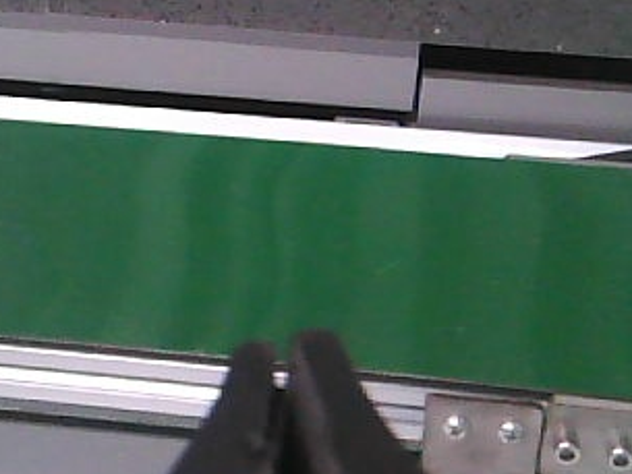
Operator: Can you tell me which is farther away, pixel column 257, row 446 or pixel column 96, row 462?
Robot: pixel column 96, row 462
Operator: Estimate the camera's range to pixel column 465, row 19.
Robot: about 572 mm
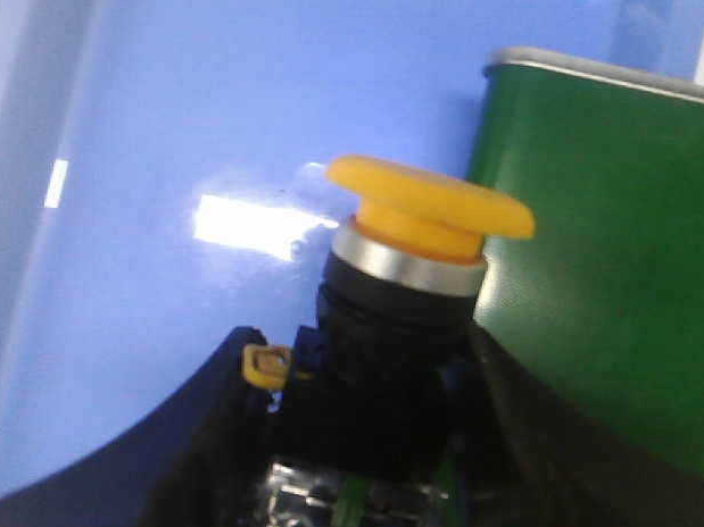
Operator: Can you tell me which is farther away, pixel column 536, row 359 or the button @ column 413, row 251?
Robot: pixel column 536, row 359
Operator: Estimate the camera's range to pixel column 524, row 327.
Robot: about 171 mm
